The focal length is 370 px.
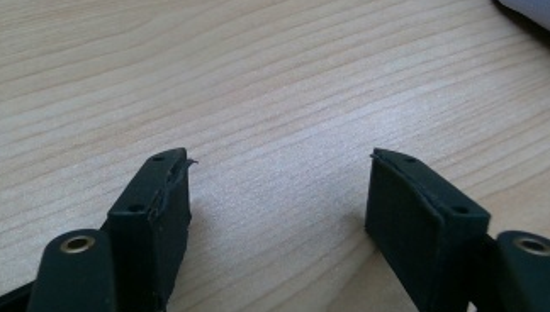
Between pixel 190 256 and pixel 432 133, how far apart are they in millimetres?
90

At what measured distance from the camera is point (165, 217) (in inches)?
2.84

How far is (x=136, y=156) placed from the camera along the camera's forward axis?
0.118 metres

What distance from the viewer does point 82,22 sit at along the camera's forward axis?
0.490ft

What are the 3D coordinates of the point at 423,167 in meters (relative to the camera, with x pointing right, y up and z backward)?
(0.033, -0.002, -0.086)

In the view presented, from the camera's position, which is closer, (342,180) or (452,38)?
(342,180)

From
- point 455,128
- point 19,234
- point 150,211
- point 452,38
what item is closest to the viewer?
point 150,211

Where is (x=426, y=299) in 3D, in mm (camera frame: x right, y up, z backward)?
(29, -28, -74)

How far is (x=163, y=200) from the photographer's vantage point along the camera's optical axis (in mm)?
72

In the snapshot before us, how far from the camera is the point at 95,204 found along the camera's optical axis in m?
0.109

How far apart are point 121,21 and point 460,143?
140mm

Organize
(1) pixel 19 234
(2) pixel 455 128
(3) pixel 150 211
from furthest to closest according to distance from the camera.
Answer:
(2) pixel 455 128
(1) pixel 19 234
(3) pixel 150 211

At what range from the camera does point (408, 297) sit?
10.3 cm

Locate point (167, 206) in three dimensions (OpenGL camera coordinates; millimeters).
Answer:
(-22, -10, -73)

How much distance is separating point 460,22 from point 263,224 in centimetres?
12.3

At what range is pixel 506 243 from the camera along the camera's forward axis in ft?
0.221

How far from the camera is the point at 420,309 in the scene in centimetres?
7.6

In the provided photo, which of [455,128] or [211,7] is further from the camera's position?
[211,7]

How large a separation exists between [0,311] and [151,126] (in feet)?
0.252

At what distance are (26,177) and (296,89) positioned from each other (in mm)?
97

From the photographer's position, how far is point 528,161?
128 mm

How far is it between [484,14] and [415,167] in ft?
0.385

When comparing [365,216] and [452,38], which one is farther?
[452,38]
